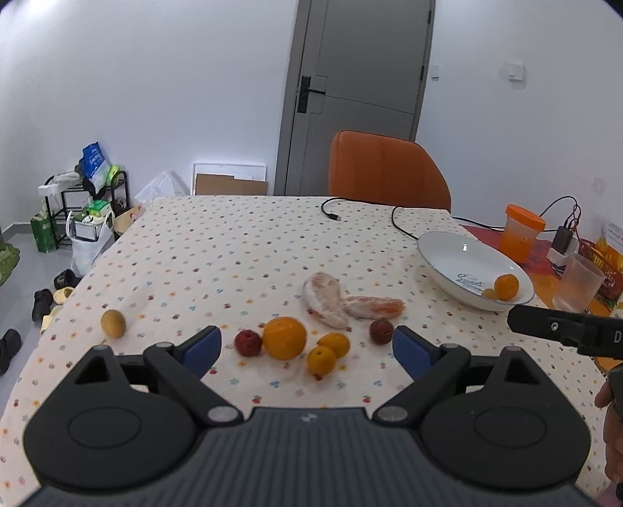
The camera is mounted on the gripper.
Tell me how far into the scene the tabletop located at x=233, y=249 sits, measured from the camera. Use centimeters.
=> 41.0 centimeters
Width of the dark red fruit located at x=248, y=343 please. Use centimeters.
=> 2.6 centimeters
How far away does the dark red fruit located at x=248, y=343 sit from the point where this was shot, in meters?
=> 0.242 meters
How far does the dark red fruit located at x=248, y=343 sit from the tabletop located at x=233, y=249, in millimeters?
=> 197 millimeters
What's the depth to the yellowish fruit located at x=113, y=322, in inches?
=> 8.9 inches
